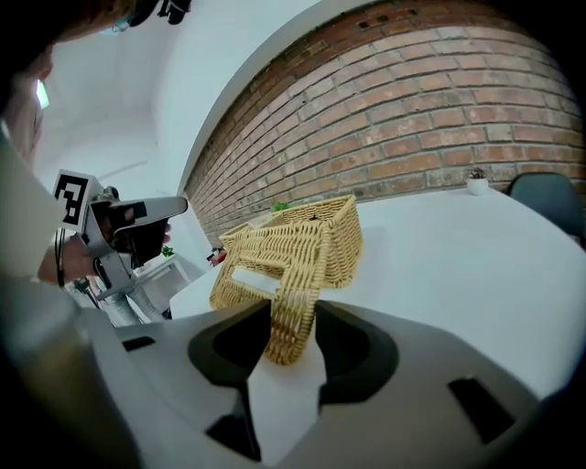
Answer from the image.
At what distance from the camera does the spot at pixel (222,229) appear in inches?
50.4

Length of the straight line joining the spot at pixel (166,264) and the spot at pixel (176,310) in inches?
55.6

From the spot at pixel (332,194), how far is the spot at pixel (278,155) in inches?
11.9

Now determine: the spot at pixel (332,194) or the spot at pixel (166,264), which is farther from the camera?
spot at pixel (166,264)

What's the distance to the spot at pixel (176,310) from the camera position in inches?
9.5

Give me the range from the camera to the spot at pixel (242,180). Give it in inches.
31.3

camera to the spot at pixel (282,179) distance pls
Give it in inches.
24.6

